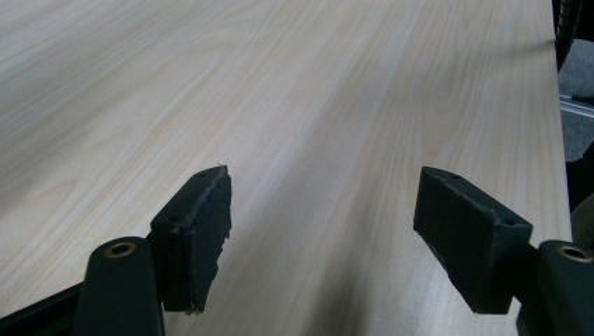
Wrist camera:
From the camera, how far is point (398, 269)? Its depth is about 13.7 cm.
Which is further into the scene, point (240, 262) or point (430, 198)? Farther: point (240, 262)
Depth estimate for point (569, 315), please. I'd say 5.1 cm.
What is the direct line distance between point (240, 262) and point (398, 269)? About 7.2 cm apart.
How far away does point (171, 59) sit from the point where this was shot? Around 22.5 cm.
how far away is point (132, 83) from the camera in this shot About 21.0 cm.
Where along the depth axis is point (552, 193), counting from the camera? It's about 16.0 cm away.
